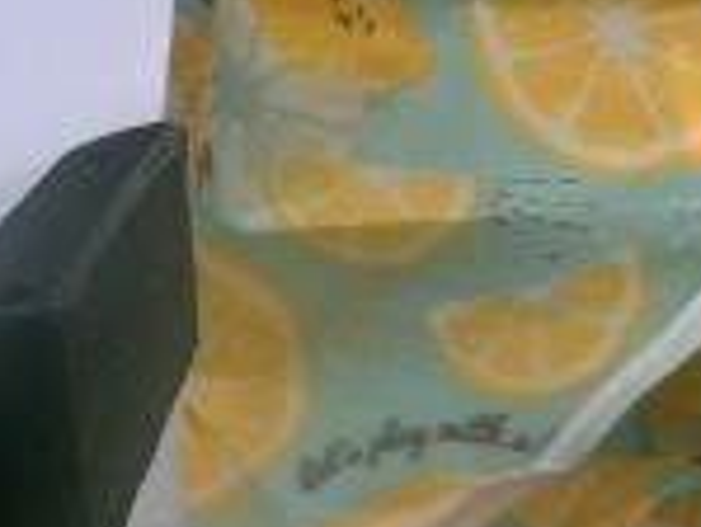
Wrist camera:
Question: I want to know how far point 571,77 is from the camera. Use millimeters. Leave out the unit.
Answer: 175

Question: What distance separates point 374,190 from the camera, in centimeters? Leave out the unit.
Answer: 17.0

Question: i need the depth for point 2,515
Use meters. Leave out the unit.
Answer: 0.079

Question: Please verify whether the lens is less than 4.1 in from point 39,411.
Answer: Yes

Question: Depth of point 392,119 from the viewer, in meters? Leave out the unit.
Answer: 0.172

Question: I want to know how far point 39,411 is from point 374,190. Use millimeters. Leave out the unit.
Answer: 100

